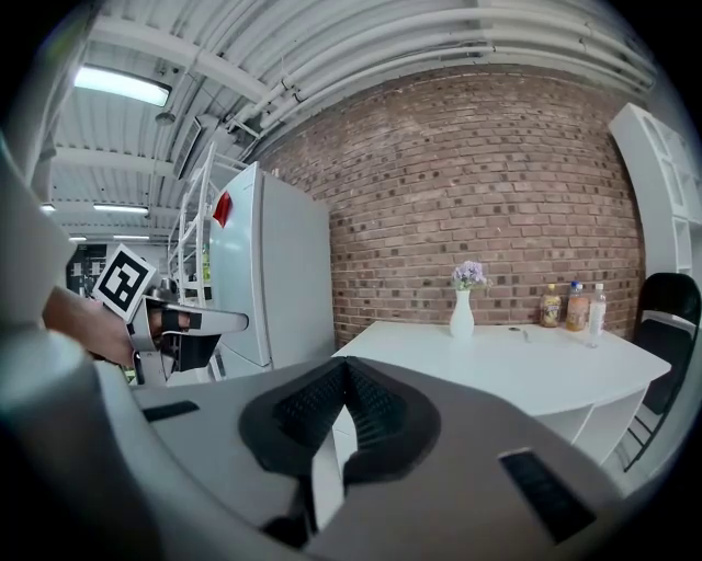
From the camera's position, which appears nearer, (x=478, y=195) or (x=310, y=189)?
(x=478, y=195)

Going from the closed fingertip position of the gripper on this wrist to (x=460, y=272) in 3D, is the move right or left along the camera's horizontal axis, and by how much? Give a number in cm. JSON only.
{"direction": "right", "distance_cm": 45.5}

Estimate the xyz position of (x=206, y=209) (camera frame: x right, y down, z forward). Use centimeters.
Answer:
(-92.7, -44.5, 84.5)

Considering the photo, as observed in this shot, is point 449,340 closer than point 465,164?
Yes

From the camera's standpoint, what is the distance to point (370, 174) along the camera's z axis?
962mm

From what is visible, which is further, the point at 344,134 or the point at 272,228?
the point at 344,134

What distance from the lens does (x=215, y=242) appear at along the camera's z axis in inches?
29.29

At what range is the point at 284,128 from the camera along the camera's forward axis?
1354 mm

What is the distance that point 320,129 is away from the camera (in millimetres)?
1149

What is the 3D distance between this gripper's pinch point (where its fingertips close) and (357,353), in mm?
537

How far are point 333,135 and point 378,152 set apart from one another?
18.93 inches

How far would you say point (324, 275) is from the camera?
0.997 m

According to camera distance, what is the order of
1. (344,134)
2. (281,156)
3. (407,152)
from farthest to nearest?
(281,156)
(344,134)
(407,152)

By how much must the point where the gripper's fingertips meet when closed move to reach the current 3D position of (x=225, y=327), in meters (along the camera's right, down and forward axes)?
(-0.142, 0.007, 0.063)

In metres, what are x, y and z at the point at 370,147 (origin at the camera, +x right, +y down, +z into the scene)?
(0.145, -0.884, 0.949)

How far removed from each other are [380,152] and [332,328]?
3.913 feet

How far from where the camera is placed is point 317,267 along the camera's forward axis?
943 mm

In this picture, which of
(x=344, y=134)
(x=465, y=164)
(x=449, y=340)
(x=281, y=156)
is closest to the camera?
(x=449, y=340)

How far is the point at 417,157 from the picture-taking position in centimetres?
81.2

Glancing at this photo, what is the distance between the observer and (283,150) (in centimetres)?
138.6

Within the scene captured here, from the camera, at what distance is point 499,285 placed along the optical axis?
65.6cm

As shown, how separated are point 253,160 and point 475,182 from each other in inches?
91.81

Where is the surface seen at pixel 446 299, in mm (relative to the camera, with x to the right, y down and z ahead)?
(511, 114, 789)

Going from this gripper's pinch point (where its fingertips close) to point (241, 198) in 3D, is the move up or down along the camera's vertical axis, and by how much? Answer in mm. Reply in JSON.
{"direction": "up", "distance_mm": 388}

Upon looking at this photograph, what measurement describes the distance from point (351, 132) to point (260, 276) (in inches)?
48.04

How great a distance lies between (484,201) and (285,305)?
1105 mm

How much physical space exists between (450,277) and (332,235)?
0.773 metres
